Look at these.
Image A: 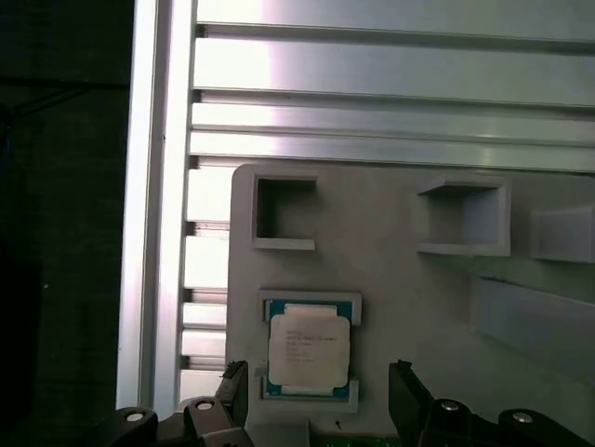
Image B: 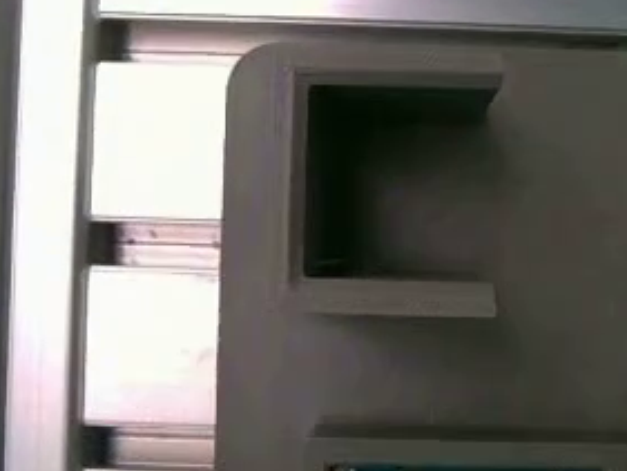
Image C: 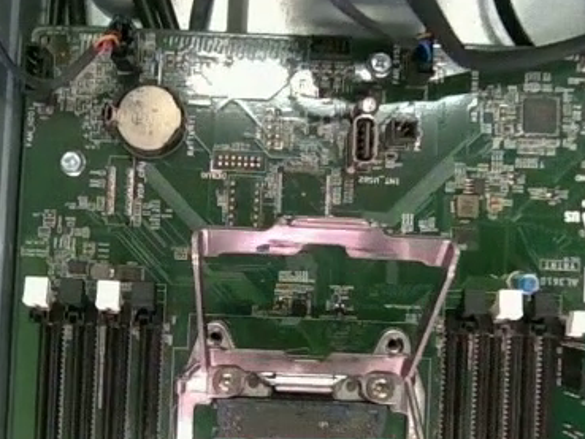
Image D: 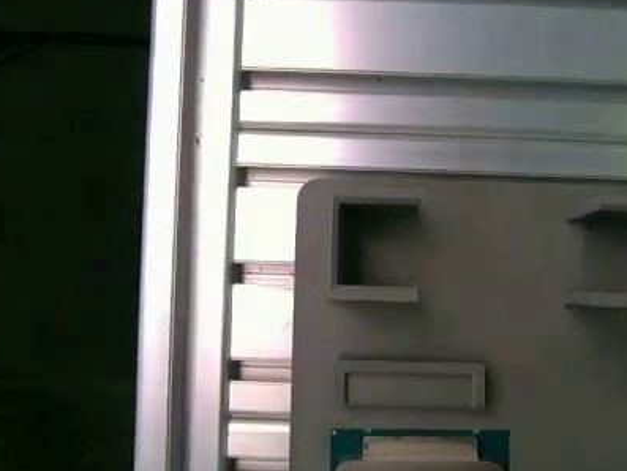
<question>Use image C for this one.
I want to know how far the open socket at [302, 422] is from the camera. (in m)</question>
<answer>0.161 m</answer>
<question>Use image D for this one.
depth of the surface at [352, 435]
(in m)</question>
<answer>0.158 m</answer>
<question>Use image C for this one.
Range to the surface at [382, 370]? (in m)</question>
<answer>0.194 m</answer>
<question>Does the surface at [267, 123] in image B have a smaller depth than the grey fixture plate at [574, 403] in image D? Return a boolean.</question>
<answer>true</answer>
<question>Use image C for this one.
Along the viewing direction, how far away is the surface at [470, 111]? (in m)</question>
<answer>0.206 m</answer>
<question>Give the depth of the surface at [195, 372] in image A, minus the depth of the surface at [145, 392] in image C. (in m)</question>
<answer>0.030 m</answer>
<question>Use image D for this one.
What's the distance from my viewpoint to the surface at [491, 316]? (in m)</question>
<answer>0.244 m</answer>
